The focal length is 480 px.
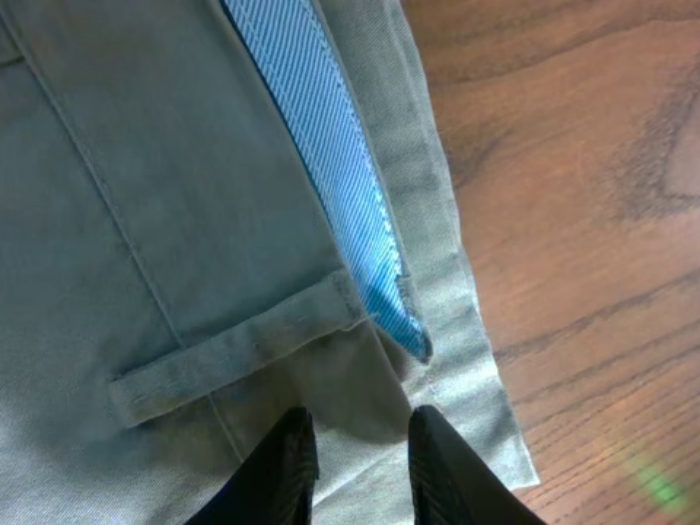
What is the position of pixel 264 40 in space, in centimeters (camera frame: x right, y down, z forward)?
(-1.7, -4.5, 9.5)

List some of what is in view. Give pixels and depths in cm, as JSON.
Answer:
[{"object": "blue striped inner waistband", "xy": [328, 146], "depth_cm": 10.3}, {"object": "khaki cloth", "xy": [111, 219], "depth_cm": 9.6}]

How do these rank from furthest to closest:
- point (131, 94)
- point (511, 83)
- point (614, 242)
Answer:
point (614, 242) > point (511, 83) > point (131, 94)

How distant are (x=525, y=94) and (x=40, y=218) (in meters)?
0.115

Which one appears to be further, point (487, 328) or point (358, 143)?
point (487, 328)

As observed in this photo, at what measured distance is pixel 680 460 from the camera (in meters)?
0.172

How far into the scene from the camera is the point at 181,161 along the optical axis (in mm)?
97

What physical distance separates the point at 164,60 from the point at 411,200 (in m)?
0.062

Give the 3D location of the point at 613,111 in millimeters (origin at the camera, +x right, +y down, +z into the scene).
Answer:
(73, -42, 128)

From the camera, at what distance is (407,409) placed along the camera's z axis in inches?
4.52

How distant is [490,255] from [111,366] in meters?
0.097

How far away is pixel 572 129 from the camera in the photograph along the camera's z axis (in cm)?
12.6

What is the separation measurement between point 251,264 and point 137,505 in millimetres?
60

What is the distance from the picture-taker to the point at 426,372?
0.424 ft

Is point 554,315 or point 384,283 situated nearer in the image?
point 384,283

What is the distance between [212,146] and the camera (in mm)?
97

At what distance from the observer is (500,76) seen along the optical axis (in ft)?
0.387

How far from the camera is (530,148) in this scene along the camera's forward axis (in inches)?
4.92
